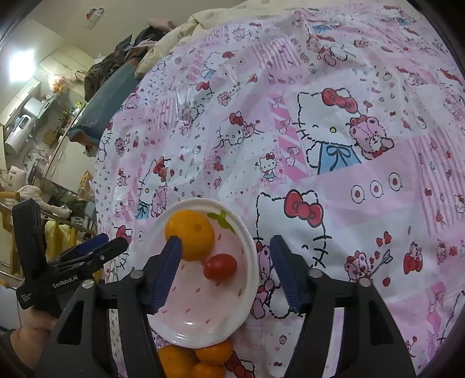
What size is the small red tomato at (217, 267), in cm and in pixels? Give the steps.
Actual span ≈ 3.7 cm
Edges: (203, 267), (237, 267)
Span in the image = 237 − 203 = 34 px
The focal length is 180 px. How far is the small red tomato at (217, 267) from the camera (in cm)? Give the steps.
Depth = focal length × actual span ÷ span in the image = 180 × 3.7 ÷ 34 = 19.6 cm
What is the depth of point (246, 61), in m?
0.287
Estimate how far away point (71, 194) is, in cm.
163.0
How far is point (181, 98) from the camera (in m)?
0.383
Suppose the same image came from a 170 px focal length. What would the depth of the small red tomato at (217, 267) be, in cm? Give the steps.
Depth = focal length × actual span ÷ span in the image = 170 × 3.7 ÷ 34 = 18.5 cm
